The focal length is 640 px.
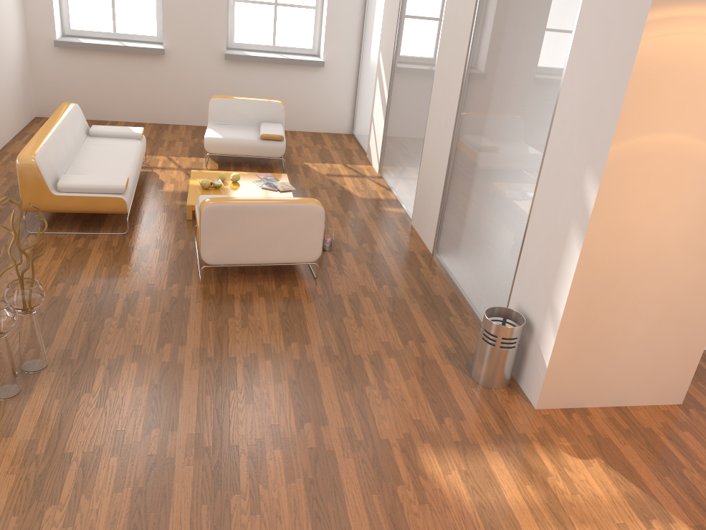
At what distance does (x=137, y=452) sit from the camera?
124 inches

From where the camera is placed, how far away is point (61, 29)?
8.27 metres

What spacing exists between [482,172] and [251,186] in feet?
8.50

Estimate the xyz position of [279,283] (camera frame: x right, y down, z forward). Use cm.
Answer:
(-57, 14, 490)

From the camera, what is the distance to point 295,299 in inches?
185

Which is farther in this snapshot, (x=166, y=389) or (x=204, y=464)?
(x=166, y=389)

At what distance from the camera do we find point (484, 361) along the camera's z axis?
3904 millimetres

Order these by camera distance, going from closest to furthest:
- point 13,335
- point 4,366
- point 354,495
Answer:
1. point 354,495
2. point 4,366
3. point 13,335

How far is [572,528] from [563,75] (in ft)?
7.78

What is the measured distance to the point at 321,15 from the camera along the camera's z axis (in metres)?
8.77

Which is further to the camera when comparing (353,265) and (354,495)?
(353,265)

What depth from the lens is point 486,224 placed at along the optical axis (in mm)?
4591

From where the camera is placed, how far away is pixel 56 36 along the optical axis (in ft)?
26.3

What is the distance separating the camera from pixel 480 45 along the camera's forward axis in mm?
4735

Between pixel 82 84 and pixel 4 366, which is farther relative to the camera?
pixel 82 84

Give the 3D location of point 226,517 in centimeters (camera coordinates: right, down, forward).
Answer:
(-57, 113, 286)

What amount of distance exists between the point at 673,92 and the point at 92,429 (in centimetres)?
333

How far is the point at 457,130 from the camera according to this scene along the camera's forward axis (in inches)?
204

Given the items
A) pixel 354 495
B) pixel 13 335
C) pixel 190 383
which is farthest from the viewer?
pixel 13 335

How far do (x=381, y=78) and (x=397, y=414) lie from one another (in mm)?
4982

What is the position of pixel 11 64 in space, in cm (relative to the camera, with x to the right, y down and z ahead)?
(-399, -234, 738)

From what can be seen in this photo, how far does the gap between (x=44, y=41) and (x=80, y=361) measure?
19.3 feet

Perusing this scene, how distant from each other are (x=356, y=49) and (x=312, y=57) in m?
0.63
